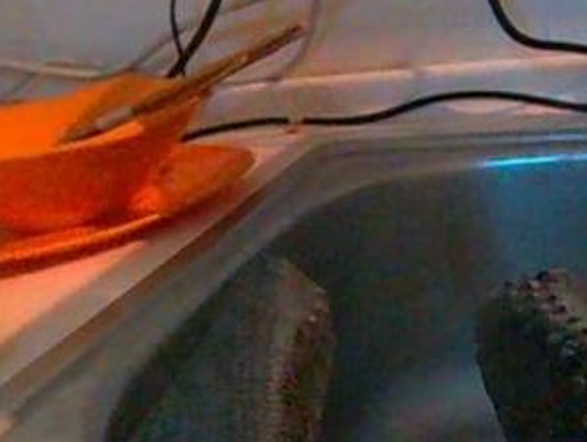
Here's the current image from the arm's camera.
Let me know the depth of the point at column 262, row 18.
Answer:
about 59.2 cm
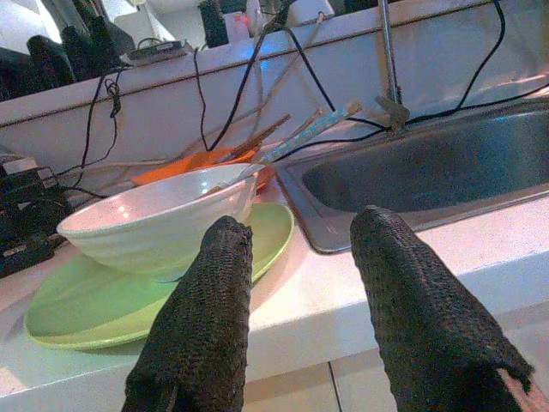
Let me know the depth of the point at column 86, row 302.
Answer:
about 27.5 cm
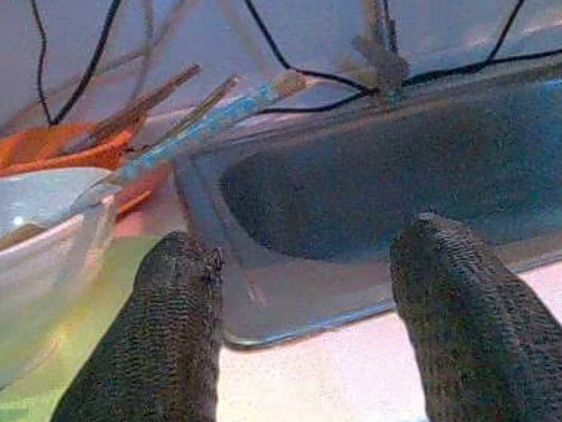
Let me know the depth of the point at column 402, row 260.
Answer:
about 9.8 cm
